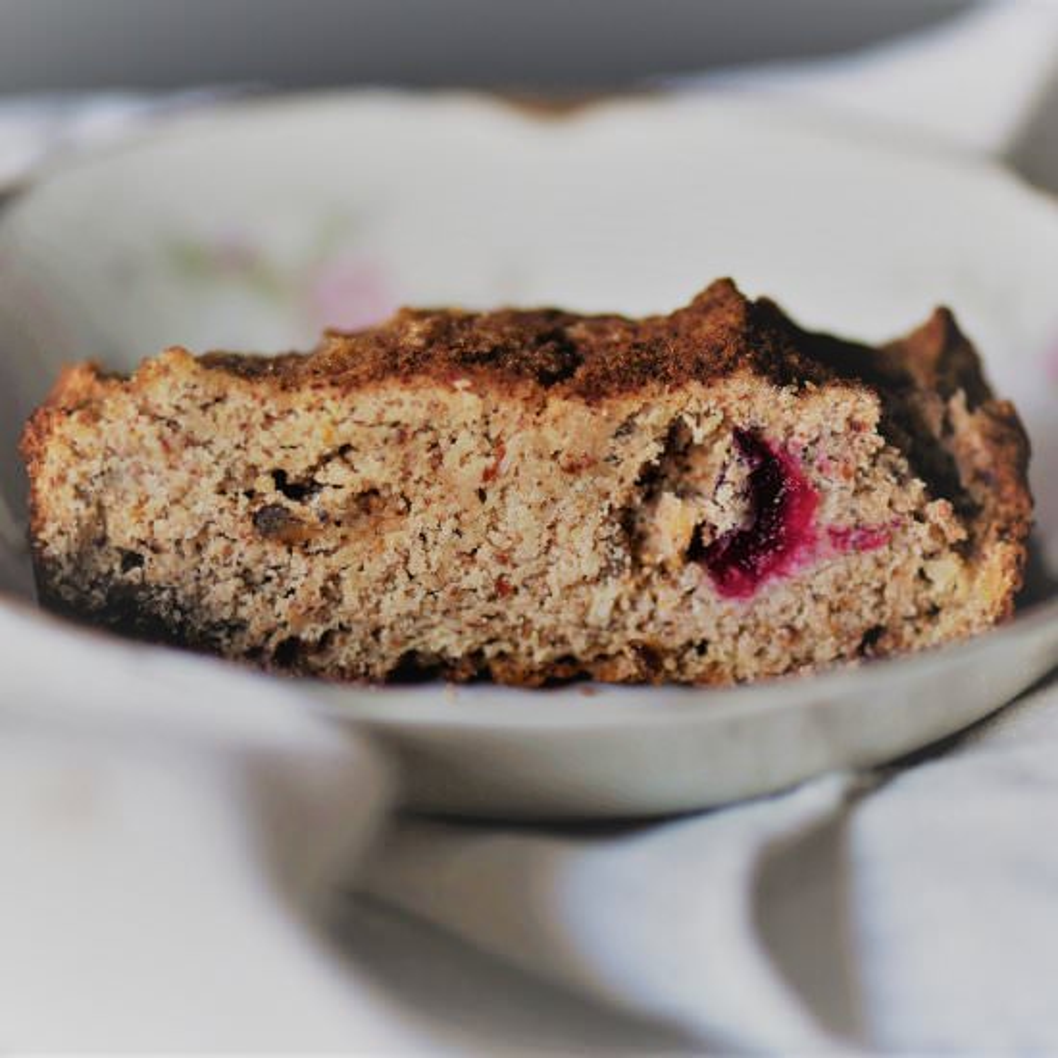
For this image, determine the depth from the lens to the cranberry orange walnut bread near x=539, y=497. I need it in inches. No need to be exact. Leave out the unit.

10

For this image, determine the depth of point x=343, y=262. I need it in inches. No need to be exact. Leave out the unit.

14

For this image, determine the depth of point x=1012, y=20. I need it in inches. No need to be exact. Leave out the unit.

15

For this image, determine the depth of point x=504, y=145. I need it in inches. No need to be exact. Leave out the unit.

14

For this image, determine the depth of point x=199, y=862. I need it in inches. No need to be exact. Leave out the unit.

9

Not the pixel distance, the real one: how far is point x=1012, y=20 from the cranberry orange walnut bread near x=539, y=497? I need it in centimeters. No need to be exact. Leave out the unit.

16

